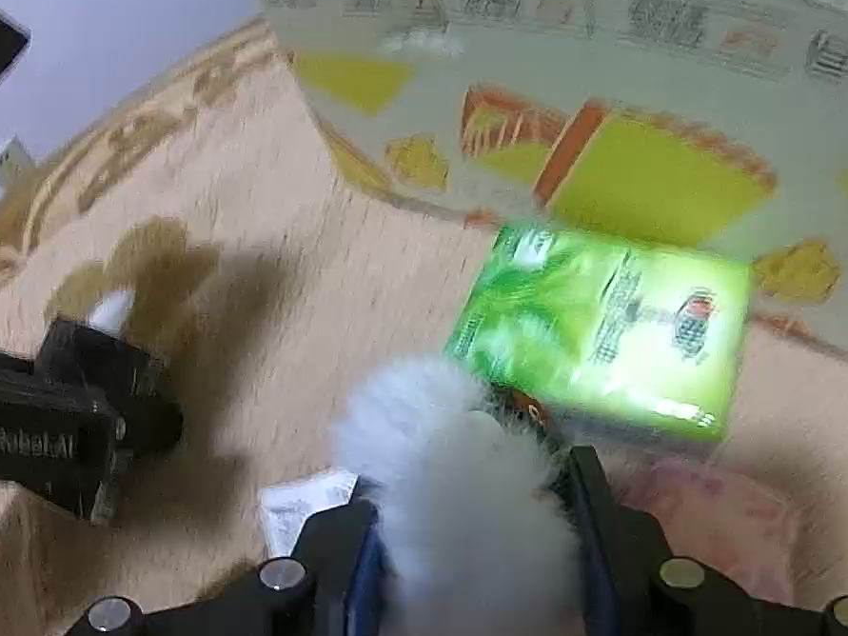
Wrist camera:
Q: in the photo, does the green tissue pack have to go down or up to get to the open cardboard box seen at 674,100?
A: Up.
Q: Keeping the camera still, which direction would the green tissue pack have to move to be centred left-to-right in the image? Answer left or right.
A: Left.
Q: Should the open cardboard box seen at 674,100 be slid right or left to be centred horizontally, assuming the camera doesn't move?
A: Left.
